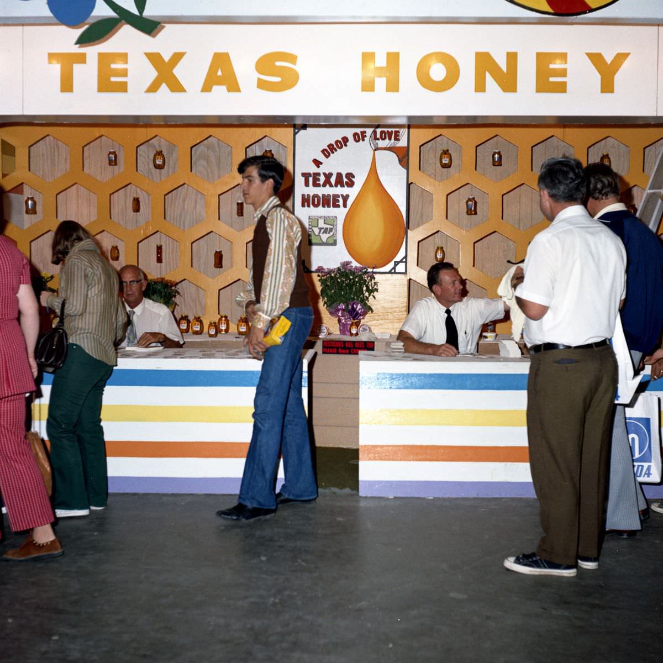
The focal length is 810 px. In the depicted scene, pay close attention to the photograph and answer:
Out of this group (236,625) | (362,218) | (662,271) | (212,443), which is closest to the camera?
(236,625)

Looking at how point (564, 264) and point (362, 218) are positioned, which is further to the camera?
point (362, 218)

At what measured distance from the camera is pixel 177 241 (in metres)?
6.62

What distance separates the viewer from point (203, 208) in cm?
661

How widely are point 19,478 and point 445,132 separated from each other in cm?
464

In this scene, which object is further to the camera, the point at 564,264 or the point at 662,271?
the point at 662,271

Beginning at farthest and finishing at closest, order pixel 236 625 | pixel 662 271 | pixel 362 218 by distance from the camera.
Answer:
pixel 362 218
pixel 662 271
pixel 236 625

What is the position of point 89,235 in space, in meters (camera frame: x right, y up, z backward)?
(-1.05, 0.42, -3.53)

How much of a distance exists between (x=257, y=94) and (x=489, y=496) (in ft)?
7.03

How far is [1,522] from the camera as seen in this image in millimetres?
3105

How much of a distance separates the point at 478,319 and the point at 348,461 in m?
1.06

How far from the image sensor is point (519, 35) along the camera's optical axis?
3.68 metres

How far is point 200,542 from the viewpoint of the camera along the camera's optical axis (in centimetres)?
312

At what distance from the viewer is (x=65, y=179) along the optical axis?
6.51 metres

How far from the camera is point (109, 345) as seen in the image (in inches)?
137

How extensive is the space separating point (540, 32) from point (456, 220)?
2.98 meters

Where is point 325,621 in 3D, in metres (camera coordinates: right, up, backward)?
(-0.02, -0.86, -2.40)

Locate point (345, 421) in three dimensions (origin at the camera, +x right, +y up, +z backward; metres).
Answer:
(0.08, -0.49, -4.45)

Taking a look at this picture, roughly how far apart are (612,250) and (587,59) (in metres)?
1.37

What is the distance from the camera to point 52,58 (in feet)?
12.4

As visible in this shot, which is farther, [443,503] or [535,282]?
[443,503]

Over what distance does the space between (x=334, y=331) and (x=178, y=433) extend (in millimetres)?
2844

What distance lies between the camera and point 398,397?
374cm
